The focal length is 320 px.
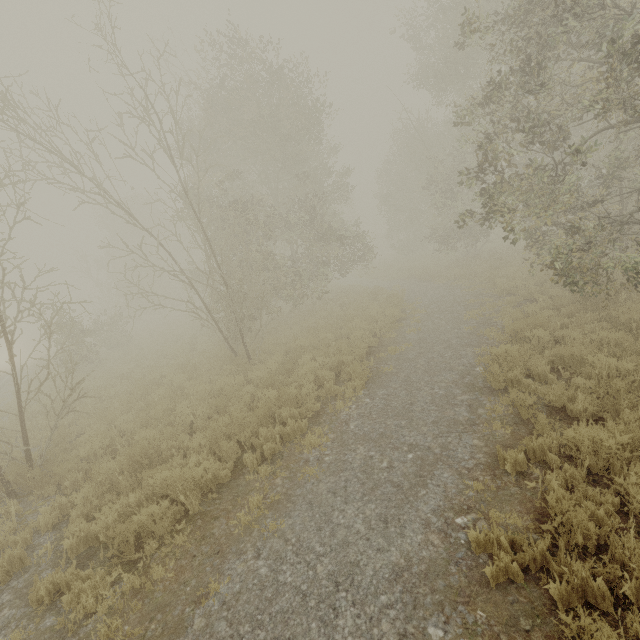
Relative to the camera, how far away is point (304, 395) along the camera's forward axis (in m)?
8.41

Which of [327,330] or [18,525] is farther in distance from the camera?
[327,330]

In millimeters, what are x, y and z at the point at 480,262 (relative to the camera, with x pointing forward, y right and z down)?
(20031, 10047, -3599)

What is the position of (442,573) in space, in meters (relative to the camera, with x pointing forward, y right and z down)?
(3.60, 1.38, 2.85)

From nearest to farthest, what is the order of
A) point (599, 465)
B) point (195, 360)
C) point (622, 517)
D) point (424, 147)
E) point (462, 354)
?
1. point (622, 517)
2. point (599, 465)
3. point (462, 354)
4. point (195, 360)
5. point (424, 147)

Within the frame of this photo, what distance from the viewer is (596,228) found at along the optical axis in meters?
7.57

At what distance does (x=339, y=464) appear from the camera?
5770 mm

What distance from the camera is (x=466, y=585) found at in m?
3.43

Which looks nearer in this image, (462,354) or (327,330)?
(462,354)

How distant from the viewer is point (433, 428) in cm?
613

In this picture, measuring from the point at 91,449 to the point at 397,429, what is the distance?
7443 mm

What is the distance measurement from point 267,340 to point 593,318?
10925 mm

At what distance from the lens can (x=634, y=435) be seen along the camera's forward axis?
422cm

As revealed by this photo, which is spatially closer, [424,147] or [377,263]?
[424,147]

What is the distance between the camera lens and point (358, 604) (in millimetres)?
3500

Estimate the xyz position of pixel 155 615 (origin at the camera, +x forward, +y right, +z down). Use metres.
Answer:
(3.91, -2.01, 3.61)

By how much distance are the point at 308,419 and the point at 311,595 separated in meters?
3.94

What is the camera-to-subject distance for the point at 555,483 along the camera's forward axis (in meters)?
4.11

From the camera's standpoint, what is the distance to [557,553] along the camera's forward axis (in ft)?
11.4

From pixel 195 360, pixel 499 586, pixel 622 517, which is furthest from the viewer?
pixel 195 360
